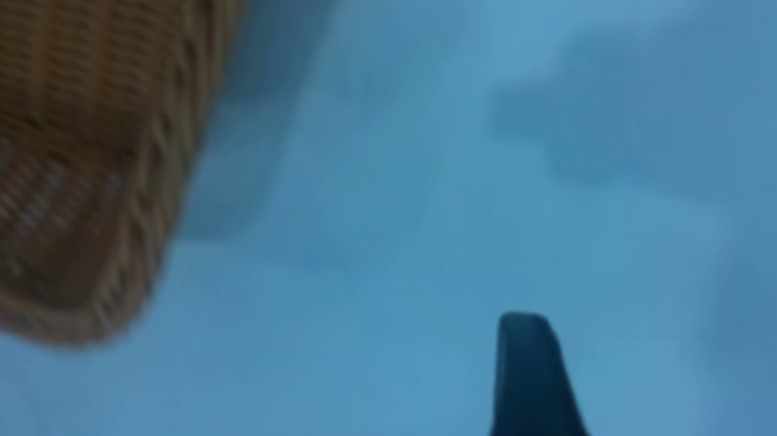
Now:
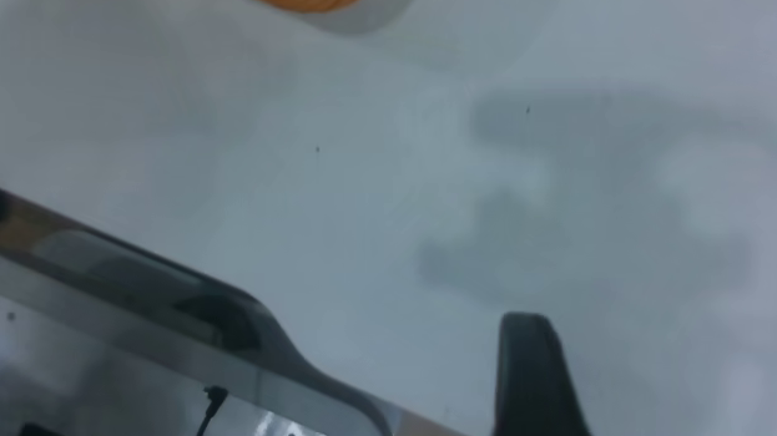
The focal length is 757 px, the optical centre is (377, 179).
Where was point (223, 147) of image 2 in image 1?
[100, 368]
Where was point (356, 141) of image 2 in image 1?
[236, 347]
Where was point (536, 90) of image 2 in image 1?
[425, 270]
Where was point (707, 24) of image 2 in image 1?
[619, 169]
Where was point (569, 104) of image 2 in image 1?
[467, 281]
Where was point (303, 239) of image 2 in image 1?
out of view
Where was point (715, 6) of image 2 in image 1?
[626, 146]
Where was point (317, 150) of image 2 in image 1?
[199, 358]
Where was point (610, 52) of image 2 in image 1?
[503, 217]
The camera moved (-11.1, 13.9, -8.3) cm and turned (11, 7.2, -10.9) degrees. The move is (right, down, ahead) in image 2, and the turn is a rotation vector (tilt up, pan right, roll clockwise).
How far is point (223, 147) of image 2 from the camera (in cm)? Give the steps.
In image 1: (100, 368)
Lens distortion: small
With the camera's turn undone = (100, 368) rotated by (-11, -7.2, 10.9) degrees = (-87, 474)
Parallax in y = 474 - 147 = 327 px
Pixels from centre = 474 - 179 = 295 px
Depth = (focal length * move down - pixels from centre * move ahead) / parallax = (757 * 13.9 - 295 * (-8.3)) / 327 = (10522.3 - (-2448.5)) / 327 = 12970.8 / 327 = 39.7 cm
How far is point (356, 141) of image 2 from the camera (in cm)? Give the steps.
In image 1: (236, 347)
Lens distortion: small
With the camera's turn undone = (236, 347) rotated by (-11, -7.2, 10.9) degrees = (75, 474)
Parallax in y = 474 - 141 = 333 px
Pixels from centre = 474 - 179 = 295 px
Depth = (focal length * move down - pixels from centre * move ahead) / parallax = (757 * 13.9 - 295 * (-8.3)) / 333 = (10522.3 - (-2448.5)) / 333 = 12970.8 / 333 = 39.0 cm
